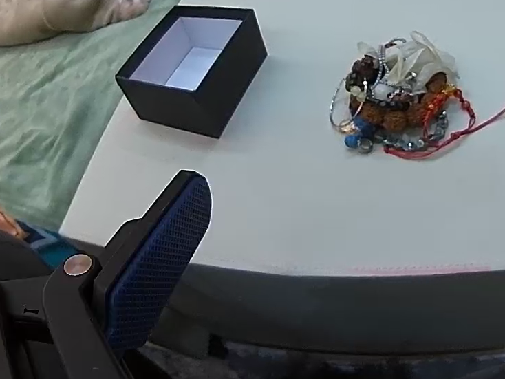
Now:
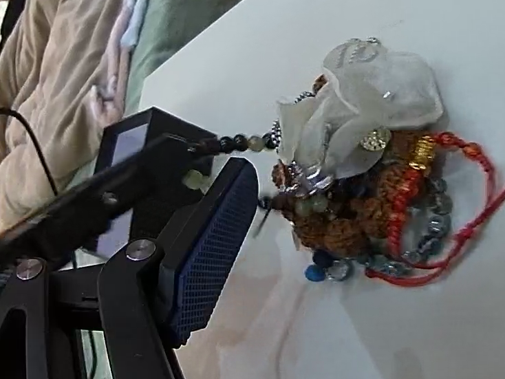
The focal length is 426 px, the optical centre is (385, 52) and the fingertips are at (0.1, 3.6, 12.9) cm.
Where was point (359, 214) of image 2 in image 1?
[410, 111]
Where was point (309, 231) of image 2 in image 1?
[375, 112]
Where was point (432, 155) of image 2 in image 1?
[448, 97]
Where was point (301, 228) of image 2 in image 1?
[365, 107]
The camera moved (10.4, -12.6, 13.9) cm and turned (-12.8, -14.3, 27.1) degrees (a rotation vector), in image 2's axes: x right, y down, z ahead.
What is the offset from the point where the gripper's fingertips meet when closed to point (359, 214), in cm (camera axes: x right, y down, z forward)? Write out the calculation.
Same point in image 1: (410, 111)
Lens distortion: small
Without the rotation = (410, 111) rotated by (12.8, 14.3, -27.1) degrees = (520, -26)
Parallax in y = -26 - 214 = -240 px
Pixels from centre = -26 - 52 = -78 px
Depth = (focal length · move down - pixels from centre · move ahead) / parallax = (426 · (-12.6) - (-78) · 13.9) / (-240) = (-5367.6 - (-1084.2)) / (-240) = -4283.4 / (-240) = 17.8 cm
Right of the camera ≈ -1.1 cm
Down from the camera ≈ 7.2 cm
Offset = (right, down, depth) - fingertips = (-1.1, 7.2, 17.8) - (0.1, 3.6, 12.9) = (-1.2, 3.6, 4.9) cm
Is that point where the fingertips would close? no
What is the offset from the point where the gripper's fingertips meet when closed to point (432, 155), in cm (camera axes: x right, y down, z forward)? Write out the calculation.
Same point in image 1: (448, 97)
Lens distortion: small
Without the rotation = (448, 97) rotated by (12.8, 14.3, -27.1) degrees = (553, -59)
Parallax in y = -59 - 155 = -214 px
Pixels from centre = -59 - 52 = -111 px
Depth = (focal length · move down - pixels from centre · move ahead) / parallax = (426 · (-12.6) - (-111) · 13.9) / (-214) = (-5367.6 - (-1542.9)) / (-214) = -3824.7 / (-214) = 17.9 cm
Right of the camera ≈ 2.0 cm
Down from the camera ≈ 4.5 cm
Offset = (right, down, depth) - fingertips = (2.0, 4.5, 17.9) - (0.1, 3.6, 12.9) = (1.9, 0.9, 5.0) cm
Is that point where the fingertips would close? no
